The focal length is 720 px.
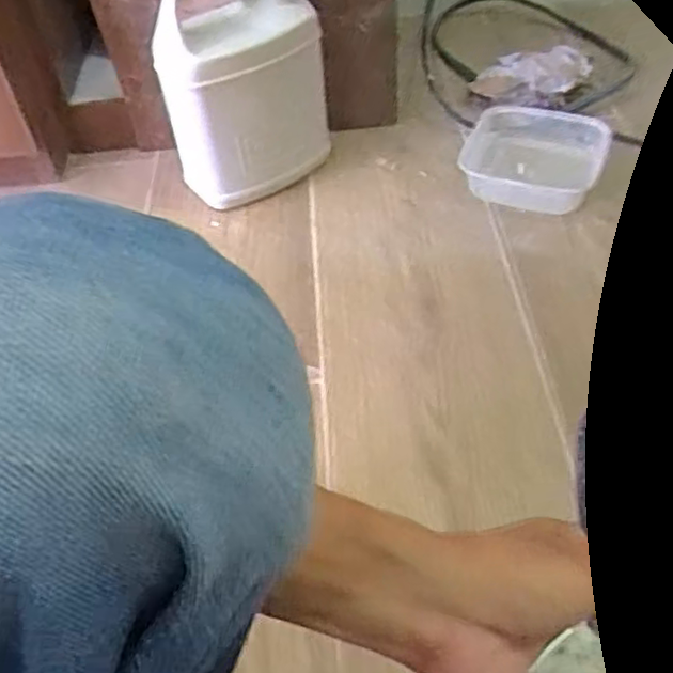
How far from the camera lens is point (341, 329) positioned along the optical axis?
29.51 inches

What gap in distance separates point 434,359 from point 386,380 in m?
0.06

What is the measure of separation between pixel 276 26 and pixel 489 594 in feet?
2.33

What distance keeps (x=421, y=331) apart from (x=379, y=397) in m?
0.10

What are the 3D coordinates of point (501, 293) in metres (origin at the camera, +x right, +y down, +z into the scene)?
(0.174, -0.046, 0.759)

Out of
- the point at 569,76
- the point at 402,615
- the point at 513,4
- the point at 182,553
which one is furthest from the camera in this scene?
the point at 513,4

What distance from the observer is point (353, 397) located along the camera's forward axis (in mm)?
681

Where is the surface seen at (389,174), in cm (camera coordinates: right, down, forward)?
(6.9, -21.2, 94.1)

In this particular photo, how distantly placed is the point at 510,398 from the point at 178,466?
0.57 meters

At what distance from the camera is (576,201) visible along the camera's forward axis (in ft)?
2.82

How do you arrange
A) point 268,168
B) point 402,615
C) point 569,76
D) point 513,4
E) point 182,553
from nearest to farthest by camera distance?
point 182,553, point 402,615, point 268,168, point 569,76, point 513,4

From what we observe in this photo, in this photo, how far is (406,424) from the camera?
659 millimetres

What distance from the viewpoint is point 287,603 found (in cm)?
28.9

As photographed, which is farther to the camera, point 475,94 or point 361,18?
point 475,94

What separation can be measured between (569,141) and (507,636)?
2.682 ft

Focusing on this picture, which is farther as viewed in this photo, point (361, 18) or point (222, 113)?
point (361, 18)

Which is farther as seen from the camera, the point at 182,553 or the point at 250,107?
the point at 250,107

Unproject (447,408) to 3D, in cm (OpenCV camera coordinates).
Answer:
(10.3, 6.7, 66.8)

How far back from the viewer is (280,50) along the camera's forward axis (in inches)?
31.79

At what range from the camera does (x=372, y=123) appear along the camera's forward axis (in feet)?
3.38

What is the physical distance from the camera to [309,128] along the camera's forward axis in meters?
0.87

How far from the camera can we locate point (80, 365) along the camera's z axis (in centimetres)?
12.2

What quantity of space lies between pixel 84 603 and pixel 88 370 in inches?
1.80
